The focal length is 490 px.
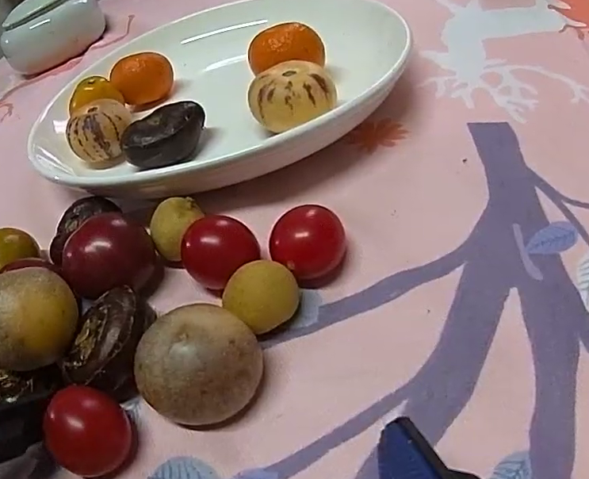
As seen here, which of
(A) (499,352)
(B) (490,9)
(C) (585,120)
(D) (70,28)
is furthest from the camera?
(D) (70,28)

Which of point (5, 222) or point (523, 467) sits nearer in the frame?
point (523, 467)

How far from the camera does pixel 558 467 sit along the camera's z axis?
0.385 ft

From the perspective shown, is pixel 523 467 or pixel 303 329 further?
pixel 303 329

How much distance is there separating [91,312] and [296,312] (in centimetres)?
7.6

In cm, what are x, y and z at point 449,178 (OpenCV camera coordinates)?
(7.2, -2.9, 21.8)

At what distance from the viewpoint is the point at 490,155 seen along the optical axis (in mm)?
222

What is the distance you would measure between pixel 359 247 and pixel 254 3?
0.275 metres

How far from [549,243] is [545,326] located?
0.133 ft

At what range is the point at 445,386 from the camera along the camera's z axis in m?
0.147

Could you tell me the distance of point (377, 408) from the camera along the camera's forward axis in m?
0.147

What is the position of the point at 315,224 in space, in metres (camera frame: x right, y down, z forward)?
(0.008, -0.006, 0.182)

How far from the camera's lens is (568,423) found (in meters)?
0.126

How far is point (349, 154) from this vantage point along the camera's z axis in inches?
9.68

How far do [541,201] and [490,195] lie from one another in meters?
0.024

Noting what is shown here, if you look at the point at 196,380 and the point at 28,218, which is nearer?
the point at 196,380

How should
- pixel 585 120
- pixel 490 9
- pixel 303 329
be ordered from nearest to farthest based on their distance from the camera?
pixel 303 329, pixel 585 120, pixel 490 9

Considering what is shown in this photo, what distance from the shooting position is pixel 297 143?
21.2 centimetres

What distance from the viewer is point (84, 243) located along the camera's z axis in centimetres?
19.0

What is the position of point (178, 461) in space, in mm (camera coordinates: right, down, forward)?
(-36, 72, 144)

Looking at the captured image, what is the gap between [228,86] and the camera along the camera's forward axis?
326mm

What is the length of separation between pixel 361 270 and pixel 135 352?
9.1 centimetres

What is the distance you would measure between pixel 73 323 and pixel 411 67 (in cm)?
25.4
